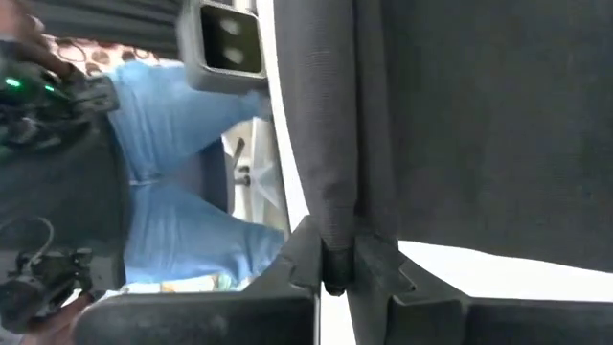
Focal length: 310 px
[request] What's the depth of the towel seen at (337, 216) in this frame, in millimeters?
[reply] 92 mm.
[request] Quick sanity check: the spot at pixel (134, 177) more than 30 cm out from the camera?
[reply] Yes.
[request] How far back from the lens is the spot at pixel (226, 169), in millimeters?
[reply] 1046 mm.
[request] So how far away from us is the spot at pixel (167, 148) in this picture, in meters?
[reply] 0.767 m.
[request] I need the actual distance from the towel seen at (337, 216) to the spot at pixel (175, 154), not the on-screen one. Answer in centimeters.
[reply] 78.7 cm.
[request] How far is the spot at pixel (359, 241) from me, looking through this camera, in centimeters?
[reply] 8.4 cm.
